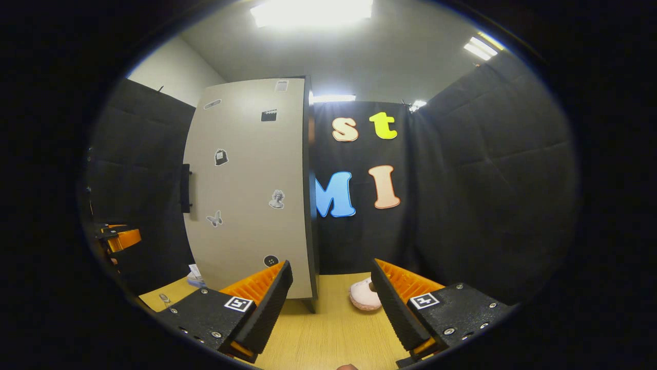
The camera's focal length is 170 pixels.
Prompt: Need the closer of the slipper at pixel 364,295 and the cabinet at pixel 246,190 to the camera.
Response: The cabinet

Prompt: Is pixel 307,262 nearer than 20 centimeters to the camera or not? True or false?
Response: False

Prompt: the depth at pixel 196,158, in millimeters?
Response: 336 millimeters

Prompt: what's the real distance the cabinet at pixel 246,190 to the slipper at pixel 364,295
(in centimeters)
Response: 50.9 centimeters

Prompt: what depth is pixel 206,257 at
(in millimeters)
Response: 312 millimeters

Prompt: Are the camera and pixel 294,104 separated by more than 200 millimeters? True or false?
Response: True

